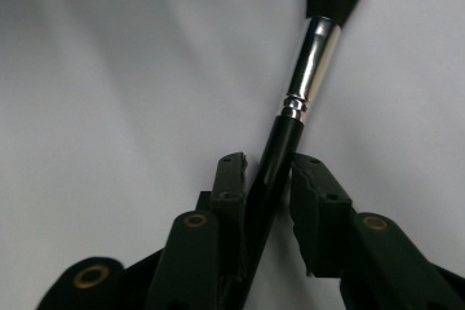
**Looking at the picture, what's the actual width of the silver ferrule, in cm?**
1.0 cm

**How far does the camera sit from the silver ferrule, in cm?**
9.8 cm

